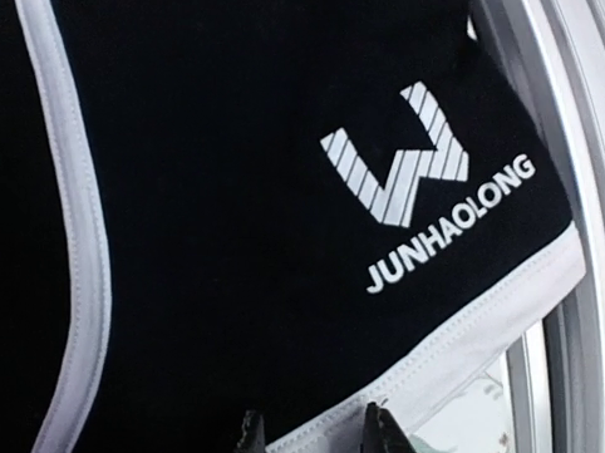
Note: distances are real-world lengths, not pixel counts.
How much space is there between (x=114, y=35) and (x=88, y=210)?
44 millimetres

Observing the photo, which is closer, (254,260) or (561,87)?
(254,260)

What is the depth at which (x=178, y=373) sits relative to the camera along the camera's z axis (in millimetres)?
90

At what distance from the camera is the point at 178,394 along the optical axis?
3.52 inches

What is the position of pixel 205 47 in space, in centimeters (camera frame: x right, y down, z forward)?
(-2.4, -4.3, 9.6)

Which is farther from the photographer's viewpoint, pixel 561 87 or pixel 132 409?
pixel 561 87

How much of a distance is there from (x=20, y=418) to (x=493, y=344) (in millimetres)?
122

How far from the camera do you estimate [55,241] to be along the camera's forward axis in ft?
0.284

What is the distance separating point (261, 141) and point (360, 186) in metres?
0.025

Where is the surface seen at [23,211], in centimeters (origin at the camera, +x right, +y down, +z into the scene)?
(-6.5, -0.3, 8.5)

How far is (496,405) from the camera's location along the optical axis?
110 mm

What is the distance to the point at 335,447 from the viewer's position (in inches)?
3.76

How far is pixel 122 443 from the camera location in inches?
3.39

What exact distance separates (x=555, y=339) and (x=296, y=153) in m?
0.100

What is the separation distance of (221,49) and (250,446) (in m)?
0.089

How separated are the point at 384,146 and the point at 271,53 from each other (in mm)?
36

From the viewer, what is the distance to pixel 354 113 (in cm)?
10.0

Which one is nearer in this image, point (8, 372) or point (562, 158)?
point (8, 372)

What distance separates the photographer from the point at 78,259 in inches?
3.44

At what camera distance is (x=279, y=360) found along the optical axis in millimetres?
94

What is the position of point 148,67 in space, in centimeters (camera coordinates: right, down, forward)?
(-3.7, -3.8, 9.3)
